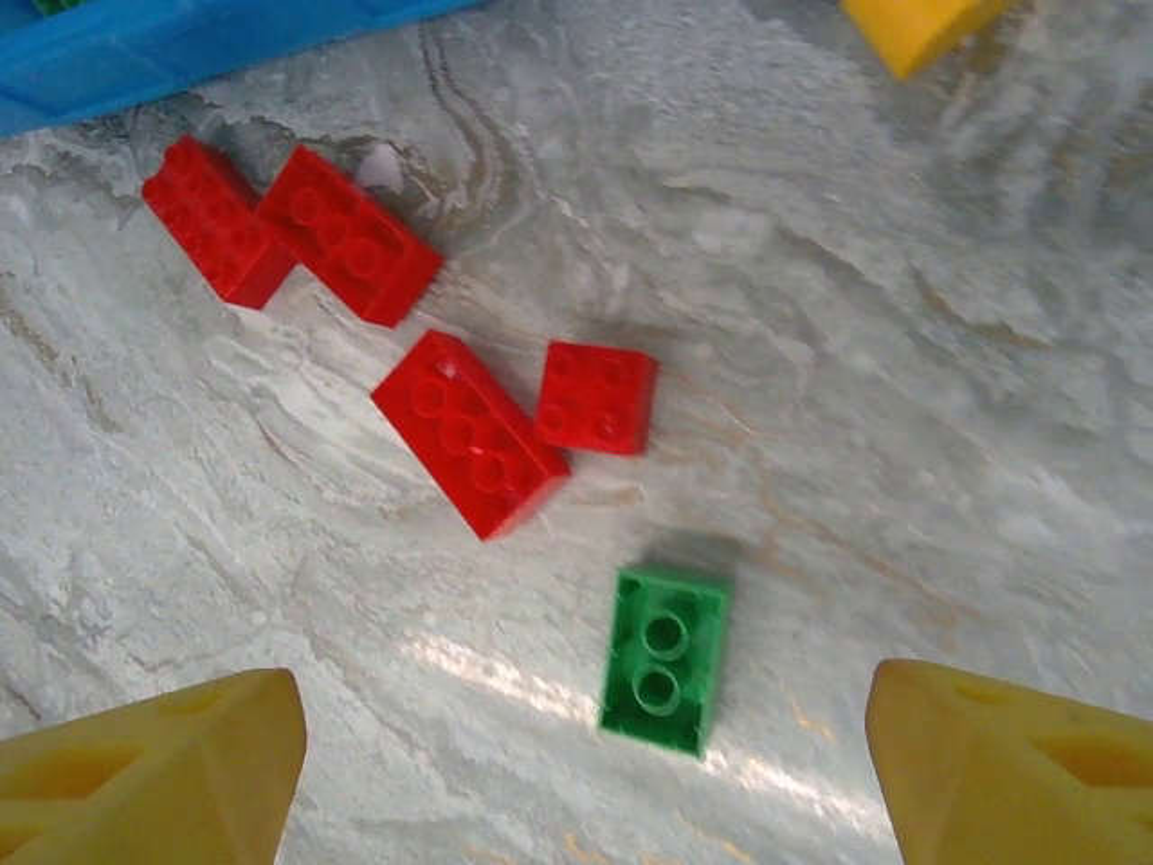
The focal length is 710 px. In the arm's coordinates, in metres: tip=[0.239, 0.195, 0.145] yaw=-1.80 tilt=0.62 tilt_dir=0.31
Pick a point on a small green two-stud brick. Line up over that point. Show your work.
Small green two-stud brick: pixel (663, 651)
Going straight down, the gripper lands at: (724, 584)
Gap right in the picture ≈ -0.017 m
Gap up in the picture ≈ -0.018 m
Picture right, in the arm's axes = (cos(yaw), sin(yaw)) = (cos(-1.80), sin(-1.80)) = (-0.227, -0.974)
Picture up, in the arm's axes = (-sin(yaw), cos(yaw)) = (0.974, -0.227)
Move = gap right * picture right + gap up * picture up = -0.017 * (-0.227, -0.974) + (-0.018) * (0.974, -0.227) = (-0.014, 0.021) m
Target = tip + move = (0.239, 0.195) + (-0.014, 0.021) = (0.225, 0.216) m
Length of the move = sqrt((-0.014)^2 + 0.021^2) = 0.025 m
Lined up before moving (within 0.02 m)? 0.025 >= 0.02, so no
